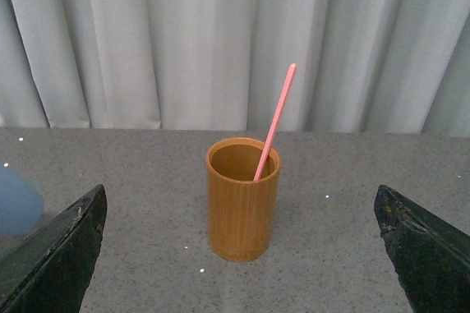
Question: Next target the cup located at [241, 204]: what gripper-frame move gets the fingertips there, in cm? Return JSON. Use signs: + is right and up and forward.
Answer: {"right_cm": 2.7, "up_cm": -18.0, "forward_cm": 17.8}

